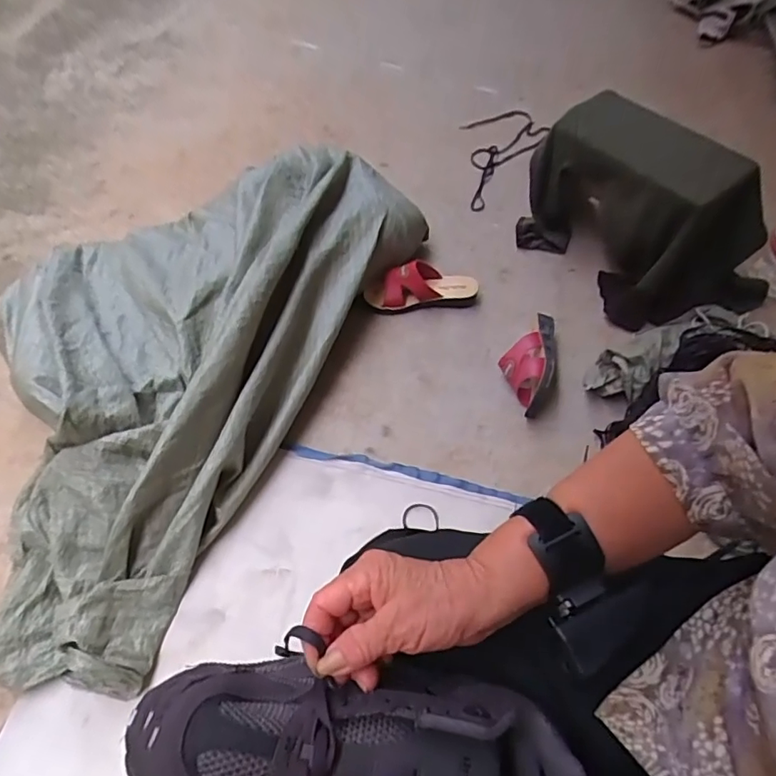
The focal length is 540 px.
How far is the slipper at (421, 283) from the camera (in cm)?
114.3
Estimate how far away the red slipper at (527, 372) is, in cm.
100.0
